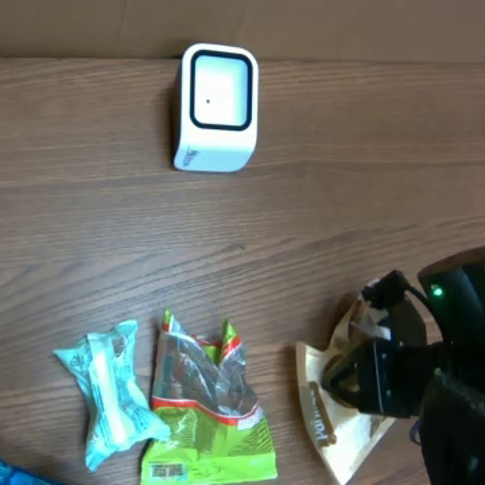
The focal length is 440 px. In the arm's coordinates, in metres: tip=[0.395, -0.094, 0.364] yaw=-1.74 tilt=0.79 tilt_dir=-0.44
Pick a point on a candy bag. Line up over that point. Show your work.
Candy bag: at (99, 359)
Where the gripper would land: (87, 382)
Gap right in the image ≈ 0.009 m
Gap up in the image ≈ 0.021 m
Image right, in the arm's axes = (cos(yaw), sin(yaw)) = (cos(-1.74), sin(-1.74)) = (-0.168, -0.986)
Image up, in the arm's axes = (-sin(yaw), cos(yaw)) = (0.986, -0.168)
Move = gap right * image right + gap up * image up = 0.009 * (-0.168, -0.986) + 0.021 * (0.986, -0.168) = (0.019, -0.012) m
Goal = tip + move = (0.395, -0.094) + (0.019, -0.012) = (0.414, -0.106) m
Length of the move = sqrt(0.019^2 + (-0.012)^2) = 0.022 m
Lined up already (within 0.02 m)? 0.022 >= 0.02, so no
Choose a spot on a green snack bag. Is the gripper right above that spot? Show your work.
Green snack bag: at (216, 450)
Where the gripper would land: (87, 382)
Gap right in the image ≈ 0.130 m
Gap up in the image ≈ -0.064 m
Image right, in the arm's axes = (cos(yaw), sin(yaw)) = (cos(-1.74), sin(-1.74)) = (-0.168, -0.986)
Image up, in the arm's axes = (-sin(yaw), cos(yaw)) = (0.986, -0.168)
Move = gap right * image right + gap up * image up = 0.130 * (-0.168, -0.986) + (-0.064) * (0.986, -0.168) = (-0.085, -0.117) m
Goal = tip + move = (0.395, -0.094) + (-0.085, -0.117) = (0.310, -0.211) m
Length of the move = sqrt((-0.085)^2 + (-0.117)^2) = 0.145 m
Lined up (within 0.02 m)? 0.145 >= 0.02, so no
